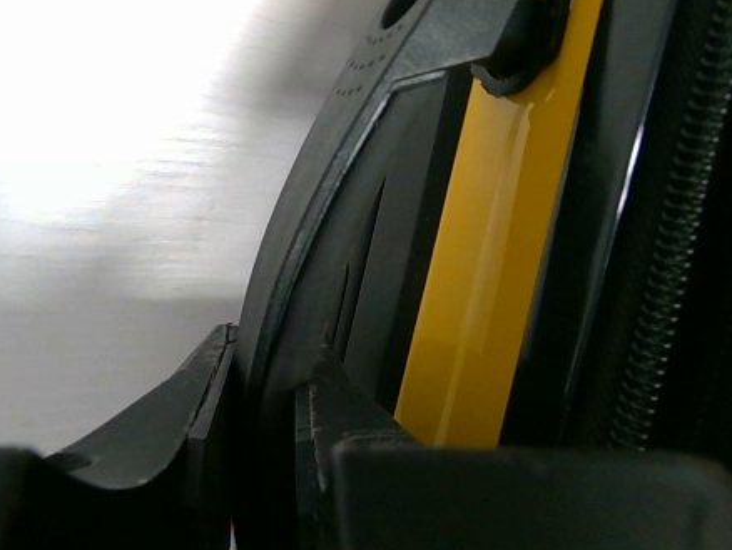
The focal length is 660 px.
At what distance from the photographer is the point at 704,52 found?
0.092 metres

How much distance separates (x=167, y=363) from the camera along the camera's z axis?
0.184 meters

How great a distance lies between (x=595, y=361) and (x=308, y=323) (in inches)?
1.69

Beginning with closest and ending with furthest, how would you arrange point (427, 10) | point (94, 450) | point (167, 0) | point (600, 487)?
point (600, 487), point (94, 450), point (427, 10), point (167, 0)

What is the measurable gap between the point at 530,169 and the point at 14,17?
0.123 meters

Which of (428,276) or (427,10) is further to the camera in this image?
(428,276)

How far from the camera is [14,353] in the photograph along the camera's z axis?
16.2cm

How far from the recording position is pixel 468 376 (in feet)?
0.369

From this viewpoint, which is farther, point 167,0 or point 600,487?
point 167,0

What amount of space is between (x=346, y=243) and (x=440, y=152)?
3.5 centimetres

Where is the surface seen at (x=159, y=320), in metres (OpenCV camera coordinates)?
(-0.058, 0.013, 0.180)

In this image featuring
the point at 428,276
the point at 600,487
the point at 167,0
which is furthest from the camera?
the point at 167,0

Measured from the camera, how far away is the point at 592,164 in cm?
10.0

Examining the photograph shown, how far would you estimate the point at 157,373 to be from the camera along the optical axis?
0.600 feet

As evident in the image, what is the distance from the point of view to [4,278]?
15.7 centimetres

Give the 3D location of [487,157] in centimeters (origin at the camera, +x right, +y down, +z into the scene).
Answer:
(2.1, -2.0, 11.6)

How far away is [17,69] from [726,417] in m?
0.159

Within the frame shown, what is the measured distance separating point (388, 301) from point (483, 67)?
0.162ft

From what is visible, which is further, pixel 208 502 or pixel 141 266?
pixel 141 266

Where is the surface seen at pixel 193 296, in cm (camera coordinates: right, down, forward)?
(-4.9, 0.6, 18.3)

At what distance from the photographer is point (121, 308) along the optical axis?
0.569 ft

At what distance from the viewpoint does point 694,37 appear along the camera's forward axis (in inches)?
3.62

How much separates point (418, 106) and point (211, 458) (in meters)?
0.060
